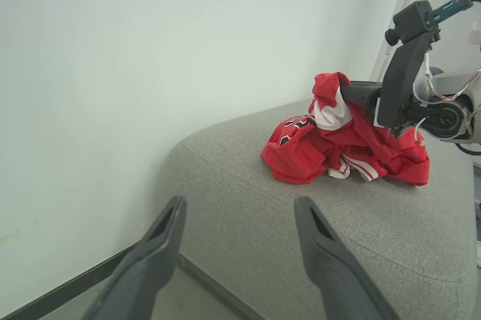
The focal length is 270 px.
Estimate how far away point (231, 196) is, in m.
0.44
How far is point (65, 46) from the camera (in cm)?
34.8
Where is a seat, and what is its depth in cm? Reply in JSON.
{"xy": [384, 226], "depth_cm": 37.3}
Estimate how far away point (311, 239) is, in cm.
10.0
